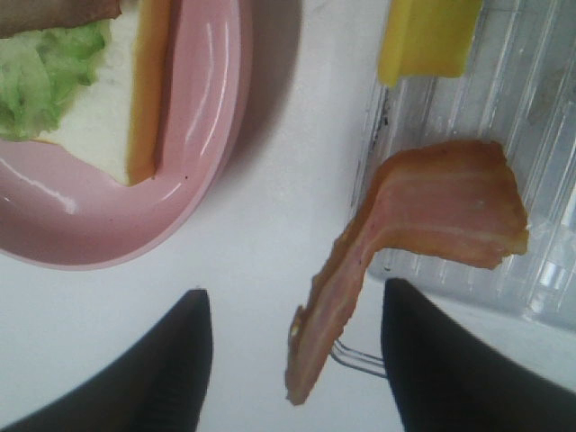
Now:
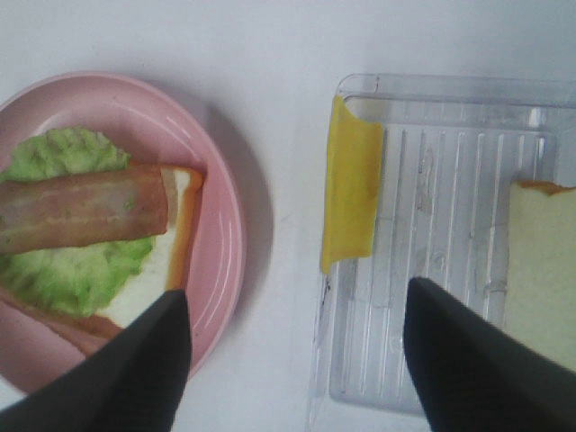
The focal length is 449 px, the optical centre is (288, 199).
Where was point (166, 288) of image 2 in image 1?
[133, 106]
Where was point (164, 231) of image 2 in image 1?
[116, 14]
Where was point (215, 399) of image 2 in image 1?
[214, 259]
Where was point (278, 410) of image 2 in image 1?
[295, 282]
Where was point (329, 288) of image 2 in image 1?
[386, 122]
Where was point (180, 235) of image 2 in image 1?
[147, 24]
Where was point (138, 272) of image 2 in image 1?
[89, 81]
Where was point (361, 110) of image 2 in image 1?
out of view
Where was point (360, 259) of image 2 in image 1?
[442, 83]
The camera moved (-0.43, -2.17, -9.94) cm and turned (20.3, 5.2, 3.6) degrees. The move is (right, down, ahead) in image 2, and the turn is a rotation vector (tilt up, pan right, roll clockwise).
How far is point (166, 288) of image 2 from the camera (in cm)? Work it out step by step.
Match in image 1: (133, 106)
Lens distortion: small
Without the rotation = (133, 106) rotated by (-20.3, -5.2, -3.6) degrees = (86, 278)
Disparity in x = 86 - 166 = -80 px
Pixels from centre = 86 - 288 = -202 px
Depth = (focal length * move right - pixels from centre * move ahead) / disparity = (449 * (-0.43) - (-202) * (-9.94)) / (-80) = (-193.07 - 2007.88) / (-80) = -2200.95 / (-80) = 27.5 cm
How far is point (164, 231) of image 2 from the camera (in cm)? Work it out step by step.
Match in image 1: (116, 14)
Lens distortion: small
Without the rotation = (116, 14) rotated by (-20.3, -5.2, -3.6) degrees = (76, 191)
Disparity in x = 76 - 164 = -88 px
Pixels from centre = 76 - 288 = -212 px
Depth = (focal length * move right - pixels from centre * move ahead) / disparity = (449 * (-0.43) - (-212) * (-9.94)) / (-88) = (-193.07 - 2107.28) / (-88) = -2300.35 / (-88) = 26.1 cm
